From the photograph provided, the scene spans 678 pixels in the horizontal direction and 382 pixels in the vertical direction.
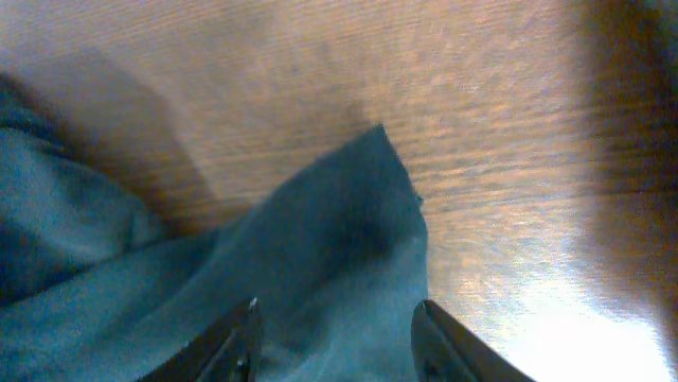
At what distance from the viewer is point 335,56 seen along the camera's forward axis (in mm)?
150

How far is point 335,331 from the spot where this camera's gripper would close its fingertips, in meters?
0.055

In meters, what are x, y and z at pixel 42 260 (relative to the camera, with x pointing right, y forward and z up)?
(-0.148, 0.172, -0.035)

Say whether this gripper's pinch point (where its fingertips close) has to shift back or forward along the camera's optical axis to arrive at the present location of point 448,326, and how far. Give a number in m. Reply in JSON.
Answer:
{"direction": "back", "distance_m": 0.021}

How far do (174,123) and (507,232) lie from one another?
160mm

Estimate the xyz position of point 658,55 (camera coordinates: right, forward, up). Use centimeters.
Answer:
(11.3, 12.0, 4.7)

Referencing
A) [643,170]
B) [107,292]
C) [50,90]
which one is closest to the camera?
[643,170]

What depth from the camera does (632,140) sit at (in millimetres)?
122

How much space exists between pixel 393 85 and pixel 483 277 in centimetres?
8.5

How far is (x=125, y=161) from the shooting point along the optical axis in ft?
0.583

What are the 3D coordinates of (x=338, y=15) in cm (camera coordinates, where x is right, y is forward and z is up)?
(0.1, 15.0, 7.6)

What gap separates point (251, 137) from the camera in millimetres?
160

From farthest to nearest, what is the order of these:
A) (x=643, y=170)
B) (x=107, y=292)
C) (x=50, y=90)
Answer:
(x=50, y=90) → (x=107, y=292) → (x=643, y=170)

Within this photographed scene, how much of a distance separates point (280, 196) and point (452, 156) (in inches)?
2.98

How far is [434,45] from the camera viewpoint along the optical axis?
0.458 feet

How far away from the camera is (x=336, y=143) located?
0.490 feet

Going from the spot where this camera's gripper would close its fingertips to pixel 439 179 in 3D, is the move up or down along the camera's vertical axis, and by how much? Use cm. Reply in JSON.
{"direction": "up", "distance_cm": 3.9}

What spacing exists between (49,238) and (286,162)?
12.7 cm

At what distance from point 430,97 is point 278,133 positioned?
68 mm

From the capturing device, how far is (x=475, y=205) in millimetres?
135

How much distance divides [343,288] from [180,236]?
85mm

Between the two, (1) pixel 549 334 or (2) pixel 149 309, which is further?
(2) pixel 149 309

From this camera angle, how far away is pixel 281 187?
155 millimetres

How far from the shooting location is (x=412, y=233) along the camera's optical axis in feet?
0.452

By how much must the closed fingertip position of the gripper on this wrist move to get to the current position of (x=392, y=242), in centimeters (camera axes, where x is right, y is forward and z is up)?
(2.3, 4.4, 1.4)

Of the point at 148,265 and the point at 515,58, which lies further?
the point at 148,265
